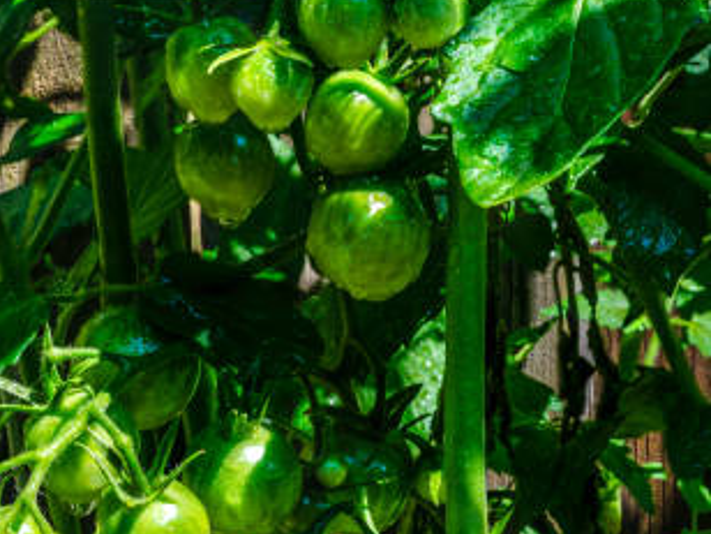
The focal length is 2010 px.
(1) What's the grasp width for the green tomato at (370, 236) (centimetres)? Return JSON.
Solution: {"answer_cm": 3.5}
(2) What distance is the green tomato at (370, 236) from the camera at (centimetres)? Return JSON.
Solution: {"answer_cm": 56.4}
